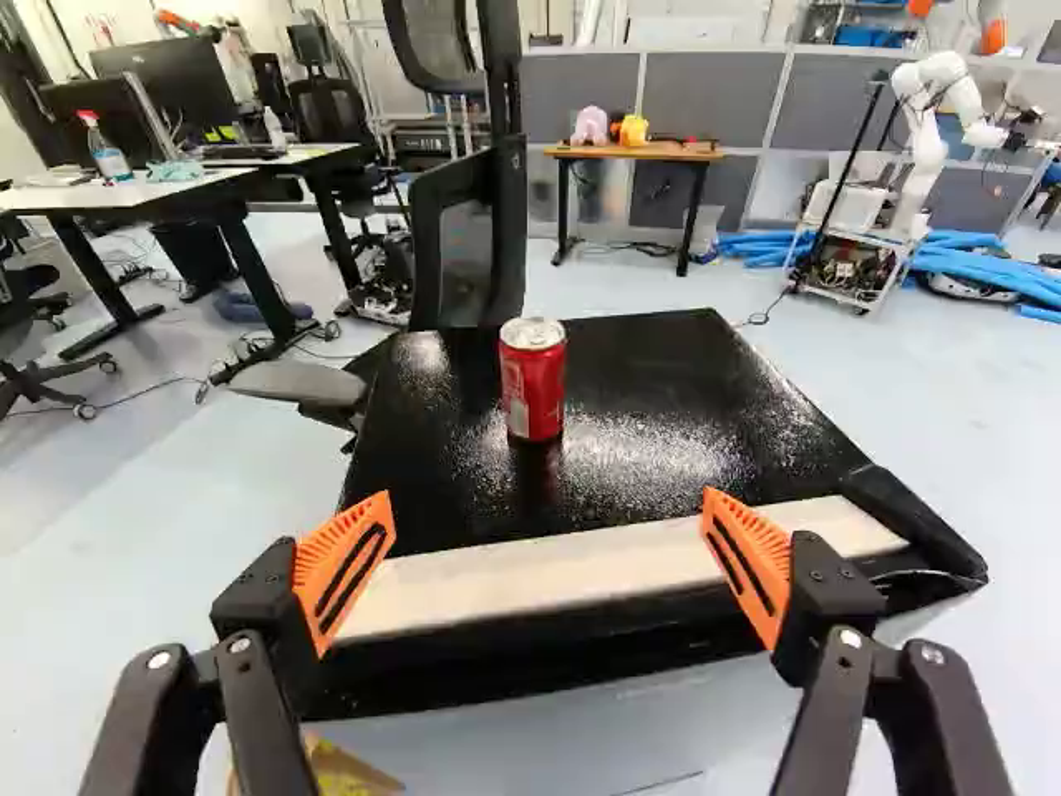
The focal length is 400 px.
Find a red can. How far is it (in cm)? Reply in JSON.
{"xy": [532, 390], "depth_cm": 33.4}
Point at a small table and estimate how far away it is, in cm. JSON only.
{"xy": [639, 153], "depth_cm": 225.6}
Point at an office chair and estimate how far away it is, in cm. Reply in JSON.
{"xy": [468, 239], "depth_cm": 64.4}
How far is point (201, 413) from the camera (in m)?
1.63
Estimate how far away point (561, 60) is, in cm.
238.4
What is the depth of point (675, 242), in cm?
303.4
